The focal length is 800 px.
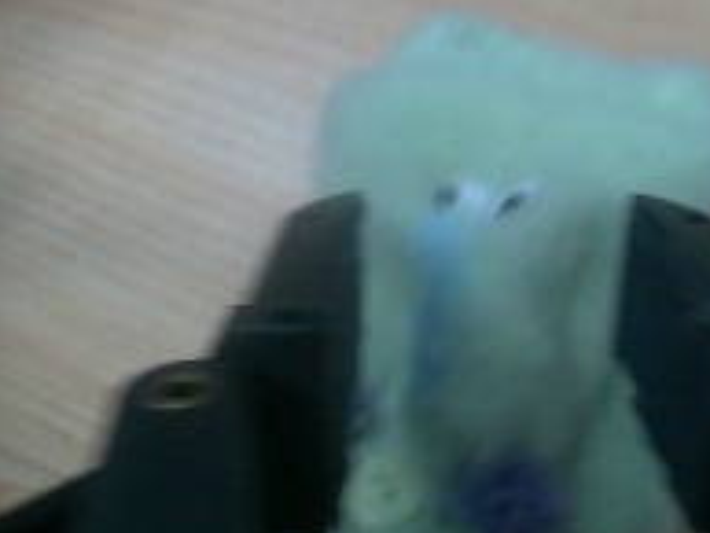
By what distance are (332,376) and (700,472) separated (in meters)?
0.034

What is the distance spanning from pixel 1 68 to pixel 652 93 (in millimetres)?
183

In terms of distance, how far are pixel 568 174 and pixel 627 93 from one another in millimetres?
16

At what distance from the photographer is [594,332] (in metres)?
0.101

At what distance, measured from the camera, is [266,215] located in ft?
0.604

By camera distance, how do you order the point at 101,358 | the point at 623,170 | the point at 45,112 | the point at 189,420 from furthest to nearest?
the point at 45,112, the point at 101,358, the point at 623,170, the point at 189,420

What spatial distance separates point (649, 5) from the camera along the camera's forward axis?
0.192 metres

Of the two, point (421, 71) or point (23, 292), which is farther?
point (23, 292)

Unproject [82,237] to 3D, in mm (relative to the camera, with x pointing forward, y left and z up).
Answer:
(191, 63, 7)

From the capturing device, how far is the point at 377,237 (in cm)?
10.8

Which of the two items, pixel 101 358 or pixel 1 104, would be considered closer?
pixel 101 358

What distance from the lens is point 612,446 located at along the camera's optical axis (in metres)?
0.101

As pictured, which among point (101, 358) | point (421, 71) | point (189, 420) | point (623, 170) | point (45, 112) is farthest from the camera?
point (45, 112)

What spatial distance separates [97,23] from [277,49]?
2.14 inches

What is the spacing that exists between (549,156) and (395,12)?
11.8cm

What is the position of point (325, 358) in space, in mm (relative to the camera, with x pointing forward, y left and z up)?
(71, 2, -8)

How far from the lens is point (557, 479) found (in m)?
0.097

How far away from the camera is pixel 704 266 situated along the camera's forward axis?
0.074 metres

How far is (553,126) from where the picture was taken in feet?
0.338

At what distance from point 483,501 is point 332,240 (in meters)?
0.036

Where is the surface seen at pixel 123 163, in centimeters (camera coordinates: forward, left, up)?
(19.9, 5.6, 2.5)

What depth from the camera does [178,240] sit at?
0.186 m

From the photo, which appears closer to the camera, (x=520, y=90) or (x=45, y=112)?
(x=520, y=90)
